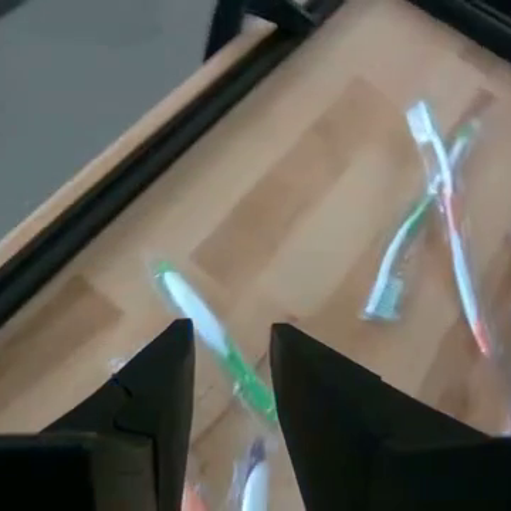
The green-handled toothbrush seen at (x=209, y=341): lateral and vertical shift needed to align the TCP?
Left 0.000 m, down 0.081 m
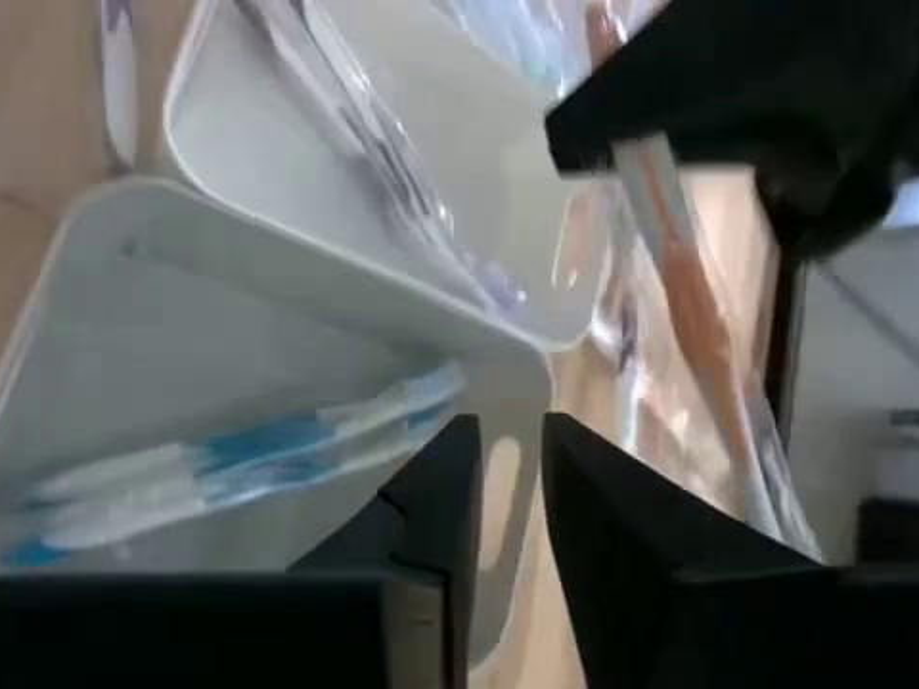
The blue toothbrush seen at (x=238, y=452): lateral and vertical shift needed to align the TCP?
Left 0.103 m, down 0.076 m
